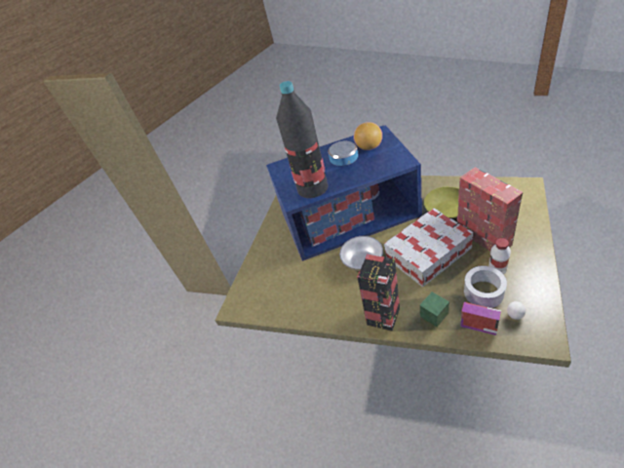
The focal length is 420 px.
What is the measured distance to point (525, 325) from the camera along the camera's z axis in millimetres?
993

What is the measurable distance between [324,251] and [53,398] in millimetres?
1586

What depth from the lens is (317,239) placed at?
1.295 m

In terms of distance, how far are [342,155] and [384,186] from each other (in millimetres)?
276

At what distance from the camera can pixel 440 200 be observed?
134.4 cm

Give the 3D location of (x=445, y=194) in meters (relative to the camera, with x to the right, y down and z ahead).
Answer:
(0.435, -0.129, 1.345)

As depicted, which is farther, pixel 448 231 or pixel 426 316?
pixel 448 231

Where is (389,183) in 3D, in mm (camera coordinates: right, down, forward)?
(270, -173, 1442)

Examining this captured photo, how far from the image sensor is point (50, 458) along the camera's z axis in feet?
6.018

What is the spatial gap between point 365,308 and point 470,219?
413 millimetres

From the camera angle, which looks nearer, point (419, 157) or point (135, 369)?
point (135, 369)

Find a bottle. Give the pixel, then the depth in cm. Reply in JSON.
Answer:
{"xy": [500, 255], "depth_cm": 105.5}

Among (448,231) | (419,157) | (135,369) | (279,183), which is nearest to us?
(448,231)

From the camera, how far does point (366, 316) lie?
41.60 inches

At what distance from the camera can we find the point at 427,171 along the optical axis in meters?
2.629

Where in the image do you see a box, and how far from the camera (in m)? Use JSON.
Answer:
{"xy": [429, 246], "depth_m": 1.143}

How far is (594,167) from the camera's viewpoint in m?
2.354

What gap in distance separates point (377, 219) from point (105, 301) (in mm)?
1750

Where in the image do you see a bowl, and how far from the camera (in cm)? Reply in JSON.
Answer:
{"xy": [358, 251], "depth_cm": 126.4}

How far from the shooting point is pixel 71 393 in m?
2.035
